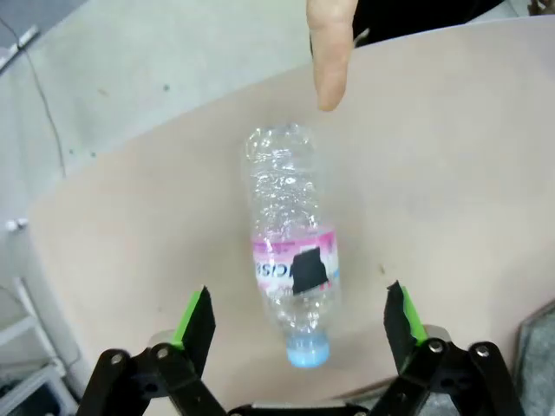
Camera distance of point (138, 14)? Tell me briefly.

It's roughly 109.5 cm from the lens.

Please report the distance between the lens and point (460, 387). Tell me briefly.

8.4 cm from the camera.

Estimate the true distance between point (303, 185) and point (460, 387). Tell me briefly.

~14.5 cm

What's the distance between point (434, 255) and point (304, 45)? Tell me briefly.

Around 103.4 cm, point to point.

